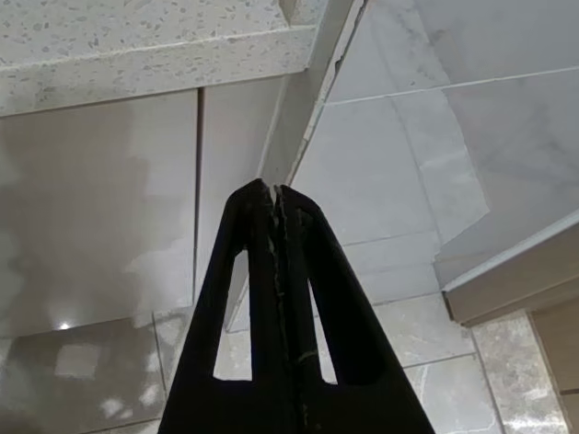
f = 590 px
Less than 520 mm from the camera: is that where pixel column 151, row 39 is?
Yes
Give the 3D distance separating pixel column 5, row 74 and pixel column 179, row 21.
89 mm
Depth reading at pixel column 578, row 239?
745 mm
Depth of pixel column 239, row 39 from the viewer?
298 mm
